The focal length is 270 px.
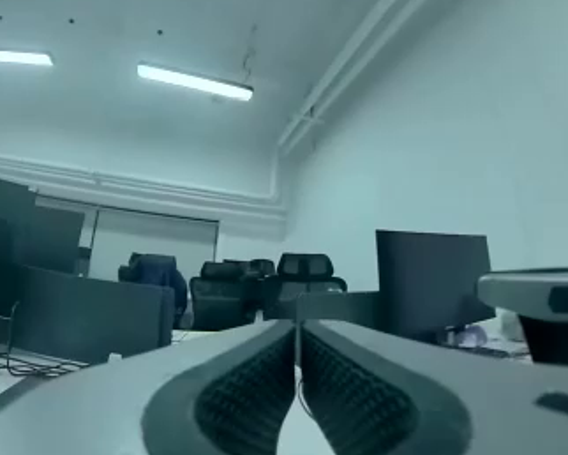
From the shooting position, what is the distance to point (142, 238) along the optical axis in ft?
11.38

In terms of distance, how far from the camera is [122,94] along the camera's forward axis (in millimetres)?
3104

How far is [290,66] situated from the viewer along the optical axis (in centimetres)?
269.0

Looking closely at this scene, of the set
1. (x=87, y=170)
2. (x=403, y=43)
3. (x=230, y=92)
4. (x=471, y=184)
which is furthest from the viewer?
(x=87, y=170)

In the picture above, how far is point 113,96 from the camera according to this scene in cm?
312.8

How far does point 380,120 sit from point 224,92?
5.015 feet

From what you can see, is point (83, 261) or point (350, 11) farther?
point (83, 261)

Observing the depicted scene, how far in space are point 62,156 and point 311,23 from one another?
11.885ft

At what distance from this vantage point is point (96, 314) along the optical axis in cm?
63.1

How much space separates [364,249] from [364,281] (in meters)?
0.26

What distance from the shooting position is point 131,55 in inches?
98.14

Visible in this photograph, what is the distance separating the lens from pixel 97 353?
24.50 inches

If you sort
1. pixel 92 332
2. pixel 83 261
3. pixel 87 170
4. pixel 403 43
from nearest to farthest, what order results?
1. pixel 92 332
2. pixel 403 43
3. pixel 87 170
4. pixel 83 261

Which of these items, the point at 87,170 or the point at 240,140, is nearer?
the point at 87,170

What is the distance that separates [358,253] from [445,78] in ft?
5.02

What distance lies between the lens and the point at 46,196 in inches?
120.66

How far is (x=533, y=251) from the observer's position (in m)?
0.96

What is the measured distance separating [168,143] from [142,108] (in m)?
0.70

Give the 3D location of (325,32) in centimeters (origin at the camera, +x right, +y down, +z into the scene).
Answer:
(41.5, -194.7, 221.0)

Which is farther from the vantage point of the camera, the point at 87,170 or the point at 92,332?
the point at 87,170

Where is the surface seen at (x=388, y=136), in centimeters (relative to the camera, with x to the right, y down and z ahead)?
(86.0, -72.6, 198.6)

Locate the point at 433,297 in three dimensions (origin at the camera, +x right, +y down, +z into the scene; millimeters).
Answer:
(532, 265, 887)

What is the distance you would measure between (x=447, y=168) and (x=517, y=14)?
1.03 metres
